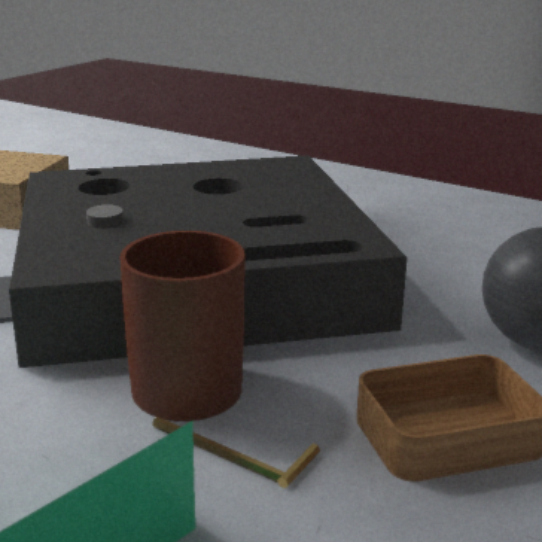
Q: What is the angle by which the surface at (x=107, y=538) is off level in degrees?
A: 90°.
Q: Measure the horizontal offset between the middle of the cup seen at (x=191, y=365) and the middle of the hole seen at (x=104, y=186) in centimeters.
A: 19.2cm.
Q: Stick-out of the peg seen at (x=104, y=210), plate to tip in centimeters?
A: 0.7cm.
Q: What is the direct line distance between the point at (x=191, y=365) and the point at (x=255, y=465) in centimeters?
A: 5.3cm.
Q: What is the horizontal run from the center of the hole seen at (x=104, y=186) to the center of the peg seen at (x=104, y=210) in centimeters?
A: 6.8cm.
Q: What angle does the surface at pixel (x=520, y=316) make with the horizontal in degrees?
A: 84°.
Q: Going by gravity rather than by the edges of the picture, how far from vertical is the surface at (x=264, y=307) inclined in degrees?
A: 0°.
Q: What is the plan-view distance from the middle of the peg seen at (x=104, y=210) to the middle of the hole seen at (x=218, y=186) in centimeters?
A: 9.5cm.
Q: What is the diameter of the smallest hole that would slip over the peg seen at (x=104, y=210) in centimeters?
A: 2.2cm.
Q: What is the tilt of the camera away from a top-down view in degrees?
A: 65°.
